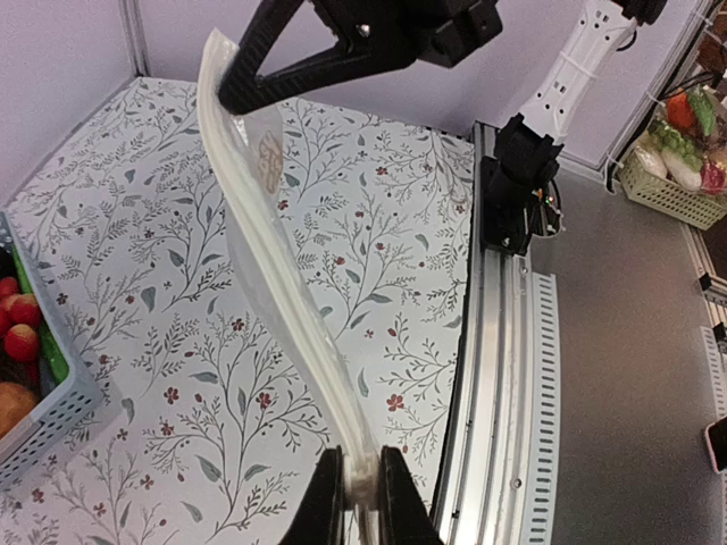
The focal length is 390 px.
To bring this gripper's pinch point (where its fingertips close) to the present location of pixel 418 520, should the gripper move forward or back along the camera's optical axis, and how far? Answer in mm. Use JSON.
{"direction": "back", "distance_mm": 32}

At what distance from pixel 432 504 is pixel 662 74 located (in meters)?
0.757

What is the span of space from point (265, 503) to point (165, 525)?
101 mm

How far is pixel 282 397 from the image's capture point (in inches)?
14.31

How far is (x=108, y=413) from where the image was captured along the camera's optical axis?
32.1 centimetres

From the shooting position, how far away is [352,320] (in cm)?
42.3

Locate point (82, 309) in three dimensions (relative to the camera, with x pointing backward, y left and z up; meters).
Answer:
(-0.378, 0.329, -0.050)

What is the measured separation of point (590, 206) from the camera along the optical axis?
0.603 metres

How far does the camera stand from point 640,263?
1.783 feet

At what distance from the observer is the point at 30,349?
0.273 metres

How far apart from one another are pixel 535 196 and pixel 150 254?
0.559 metres

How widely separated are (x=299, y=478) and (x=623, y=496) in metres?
0.374

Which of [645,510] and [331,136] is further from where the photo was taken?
[331,136]

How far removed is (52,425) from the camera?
0.268 metres

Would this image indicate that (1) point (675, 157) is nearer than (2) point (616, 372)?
No

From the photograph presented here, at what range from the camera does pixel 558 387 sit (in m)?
0.404

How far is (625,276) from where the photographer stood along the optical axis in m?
0.521

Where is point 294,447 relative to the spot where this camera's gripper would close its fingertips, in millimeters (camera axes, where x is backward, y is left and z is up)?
(-243, 62, -119)

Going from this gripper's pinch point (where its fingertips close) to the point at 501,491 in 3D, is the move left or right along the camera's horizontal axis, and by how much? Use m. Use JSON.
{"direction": "right", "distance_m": 0.144}

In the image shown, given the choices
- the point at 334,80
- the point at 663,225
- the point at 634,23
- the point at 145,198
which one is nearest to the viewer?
the point at 334,80

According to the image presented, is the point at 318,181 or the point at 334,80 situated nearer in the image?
the point at 334,80

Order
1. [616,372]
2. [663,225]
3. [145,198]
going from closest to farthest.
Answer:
[616,372] → [145,198] → [663,225]

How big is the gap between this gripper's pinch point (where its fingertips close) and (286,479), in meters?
0.276

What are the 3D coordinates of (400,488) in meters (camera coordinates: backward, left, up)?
(-0.072, -0.009, -0.046)

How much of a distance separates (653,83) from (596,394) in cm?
56.0

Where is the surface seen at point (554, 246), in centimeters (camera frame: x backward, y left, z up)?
(-53.0, -29.3, 3.1)

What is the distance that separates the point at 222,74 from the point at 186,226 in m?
0.371
